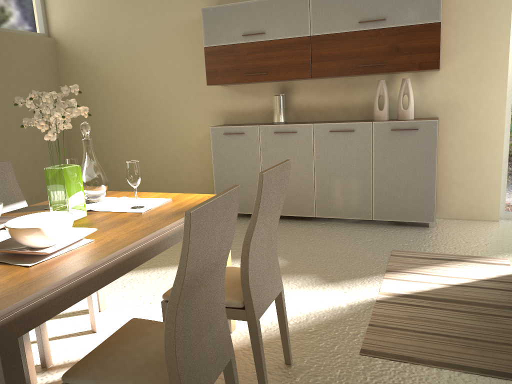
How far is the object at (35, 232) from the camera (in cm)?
164.3
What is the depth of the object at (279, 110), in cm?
469.1
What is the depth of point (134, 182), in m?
2.148
